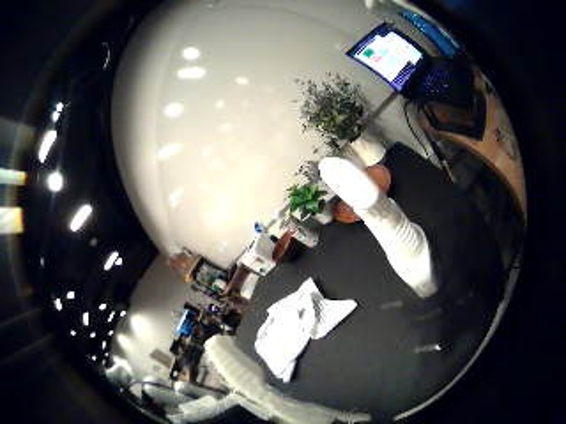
- From where the camera stands, is the surface at (193, 267) or the surface at (283, 260) closer?
- The surface at (283, 260)
- Please compute the straight-line distance between the surface at (280, 126) and the surface at (193, 267).
- About 2.51 m
- Is the gap between the camera and the surface at (218, 211) smaller than 0.5 m? True or false?
- False
- How far apart are the surface at (283, 260) and the surface at (181, 271) in real space, point to point?
- About 2.35 m
- Let me know the depth of the surface at (264, 170).
- About 0.80 m
- Judge whether the surface at (181, 271) lies more than 0.9 m away from the camera. True or false?
- True
- The surface at (167, 204) — depth?
- About 1.41 m
